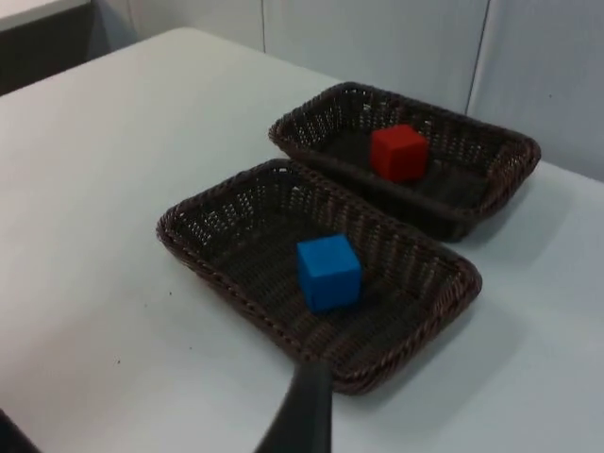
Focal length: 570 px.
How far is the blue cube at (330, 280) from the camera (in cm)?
54.7
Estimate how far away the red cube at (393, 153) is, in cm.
69.2
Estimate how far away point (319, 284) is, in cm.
52.9
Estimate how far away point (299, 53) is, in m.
0.994
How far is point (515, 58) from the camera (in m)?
0.759
